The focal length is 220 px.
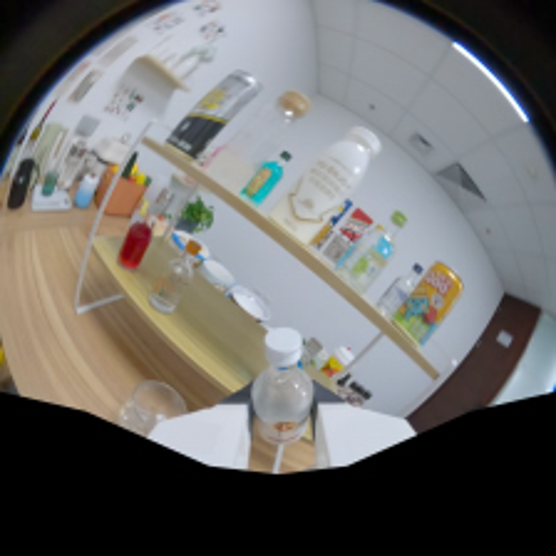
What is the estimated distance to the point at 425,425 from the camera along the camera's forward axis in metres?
1.717

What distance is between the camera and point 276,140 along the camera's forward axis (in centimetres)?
20.4

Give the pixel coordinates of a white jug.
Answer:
(331, 174)

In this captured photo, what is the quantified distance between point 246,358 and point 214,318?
80mm

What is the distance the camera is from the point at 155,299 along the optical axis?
23.4 cm

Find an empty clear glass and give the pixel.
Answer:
(152, 405)

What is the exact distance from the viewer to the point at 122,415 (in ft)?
0.499

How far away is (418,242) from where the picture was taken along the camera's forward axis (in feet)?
5.982

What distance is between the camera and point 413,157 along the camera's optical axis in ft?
5.492

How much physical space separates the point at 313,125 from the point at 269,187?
2088 millimetres

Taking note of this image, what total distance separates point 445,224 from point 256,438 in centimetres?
247.5

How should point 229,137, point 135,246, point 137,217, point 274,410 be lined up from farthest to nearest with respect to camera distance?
point 229,137, point 137,217, point 135,246, point 274,410

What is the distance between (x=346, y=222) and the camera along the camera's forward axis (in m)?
1.901

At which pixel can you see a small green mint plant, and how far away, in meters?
(194, 214), 1.349 meters

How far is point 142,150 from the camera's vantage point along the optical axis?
2.760 ft

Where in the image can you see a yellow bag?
(428, 304)

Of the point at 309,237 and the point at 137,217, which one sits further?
the point at 137,217

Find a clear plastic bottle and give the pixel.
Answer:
(284, 388)

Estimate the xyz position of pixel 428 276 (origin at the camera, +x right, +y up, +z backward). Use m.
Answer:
(0.169, 0.003, -0.202)

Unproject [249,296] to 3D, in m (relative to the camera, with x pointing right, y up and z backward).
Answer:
(-0.096, -0.057, -0.719)

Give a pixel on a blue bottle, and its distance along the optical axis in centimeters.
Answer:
(264, 179), 30.1 centimeters

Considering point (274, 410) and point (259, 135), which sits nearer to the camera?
point (274, 410)

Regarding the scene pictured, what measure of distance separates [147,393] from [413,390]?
2.924 m
